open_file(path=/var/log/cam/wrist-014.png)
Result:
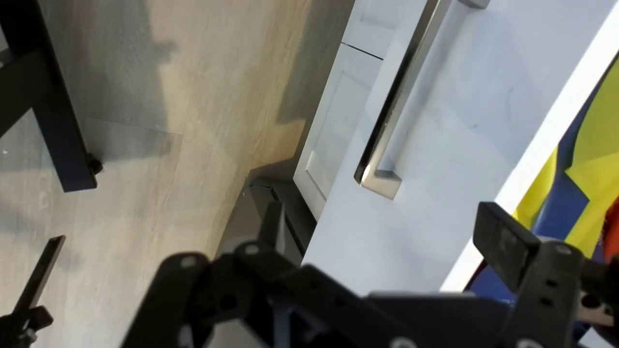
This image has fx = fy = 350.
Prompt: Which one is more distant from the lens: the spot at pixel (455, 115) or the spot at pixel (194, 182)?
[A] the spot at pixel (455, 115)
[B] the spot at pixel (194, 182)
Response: B

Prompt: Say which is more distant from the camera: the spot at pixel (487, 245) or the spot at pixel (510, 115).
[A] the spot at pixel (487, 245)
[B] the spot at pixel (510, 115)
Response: B

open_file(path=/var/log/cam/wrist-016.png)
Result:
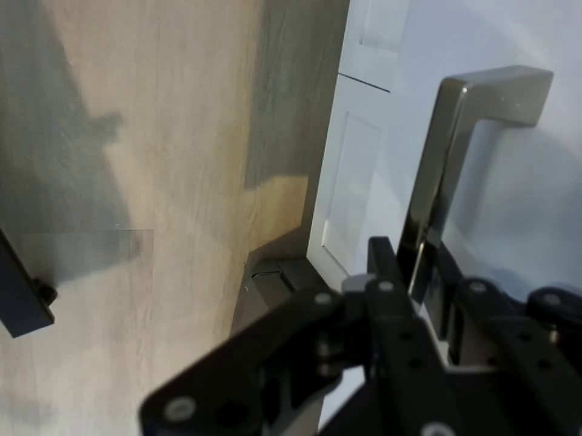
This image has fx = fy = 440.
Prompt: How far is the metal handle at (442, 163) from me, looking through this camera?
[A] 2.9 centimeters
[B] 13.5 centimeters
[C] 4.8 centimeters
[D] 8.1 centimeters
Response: B

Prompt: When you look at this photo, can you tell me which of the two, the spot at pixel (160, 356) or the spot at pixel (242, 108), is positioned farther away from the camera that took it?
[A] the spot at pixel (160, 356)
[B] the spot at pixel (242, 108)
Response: A

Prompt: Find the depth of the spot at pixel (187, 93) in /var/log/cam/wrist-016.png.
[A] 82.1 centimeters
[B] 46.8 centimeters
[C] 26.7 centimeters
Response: A

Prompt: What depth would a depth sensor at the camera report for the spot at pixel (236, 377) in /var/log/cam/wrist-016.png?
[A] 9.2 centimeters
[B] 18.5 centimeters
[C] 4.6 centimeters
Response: A

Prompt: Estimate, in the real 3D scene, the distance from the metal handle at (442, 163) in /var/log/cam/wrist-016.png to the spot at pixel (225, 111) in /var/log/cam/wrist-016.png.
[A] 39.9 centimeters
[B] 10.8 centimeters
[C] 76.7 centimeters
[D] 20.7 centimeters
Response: C

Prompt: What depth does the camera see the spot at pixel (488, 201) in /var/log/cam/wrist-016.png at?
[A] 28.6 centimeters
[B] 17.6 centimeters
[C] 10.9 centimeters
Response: B

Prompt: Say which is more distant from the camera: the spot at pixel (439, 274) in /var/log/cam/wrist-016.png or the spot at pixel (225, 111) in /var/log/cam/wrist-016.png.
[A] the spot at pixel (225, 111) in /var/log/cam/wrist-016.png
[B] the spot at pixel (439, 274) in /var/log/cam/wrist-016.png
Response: A

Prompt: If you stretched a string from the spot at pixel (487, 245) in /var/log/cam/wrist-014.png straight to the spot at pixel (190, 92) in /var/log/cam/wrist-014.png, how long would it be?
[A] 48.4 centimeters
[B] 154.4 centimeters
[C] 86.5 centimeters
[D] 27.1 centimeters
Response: C

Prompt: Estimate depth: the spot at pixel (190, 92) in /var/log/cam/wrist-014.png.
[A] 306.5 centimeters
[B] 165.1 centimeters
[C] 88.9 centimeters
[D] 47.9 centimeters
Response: C

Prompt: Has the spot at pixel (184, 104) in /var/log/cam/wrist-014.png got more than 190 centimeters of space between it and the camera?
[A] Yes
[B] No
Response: B

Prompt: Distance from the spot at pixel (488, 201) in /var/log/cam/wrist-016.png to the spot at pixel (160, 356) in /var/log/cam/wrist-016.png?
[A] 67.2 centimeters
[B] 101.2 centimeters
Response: B

